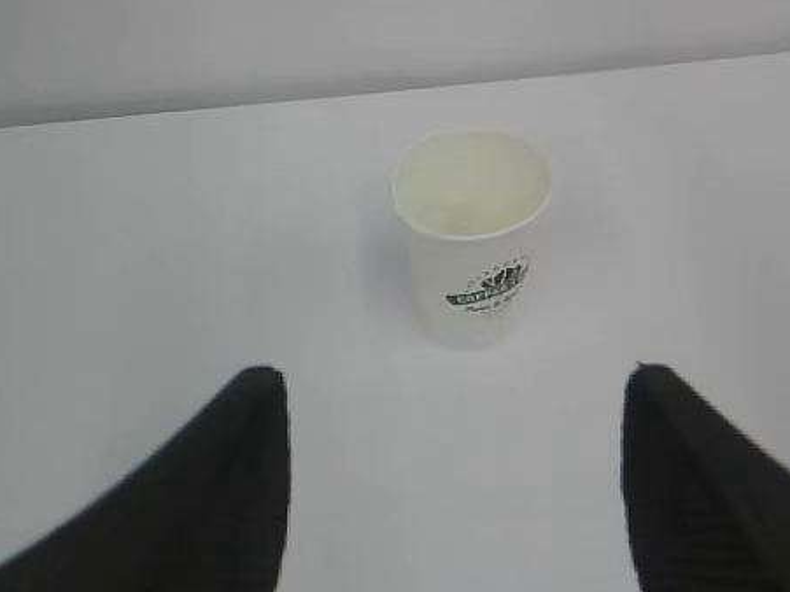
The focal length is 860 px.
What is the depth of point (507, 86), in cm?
71.2
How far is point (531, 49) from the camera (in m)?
0.733
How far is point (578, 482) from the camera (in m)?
0.469
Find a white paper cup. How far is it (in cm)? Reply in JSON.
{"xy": [472, 190], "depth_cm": 52.2}
